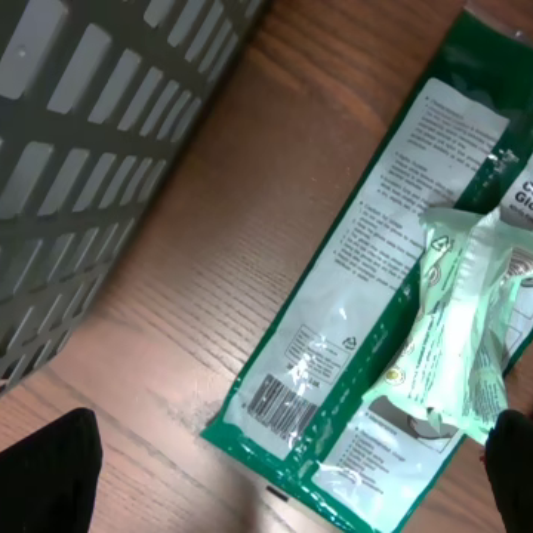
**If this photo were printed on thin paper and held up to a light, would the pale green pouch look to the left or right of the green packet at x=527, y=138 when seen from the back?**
Right

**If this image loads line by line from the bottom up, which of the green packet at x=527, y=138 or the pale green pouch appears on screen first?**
The pale green pouch

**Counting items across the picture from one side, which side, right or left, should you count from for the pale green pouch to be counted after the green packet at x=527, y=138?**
Right

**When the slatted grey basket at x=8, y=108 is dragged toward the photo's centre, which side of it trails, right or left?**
Left

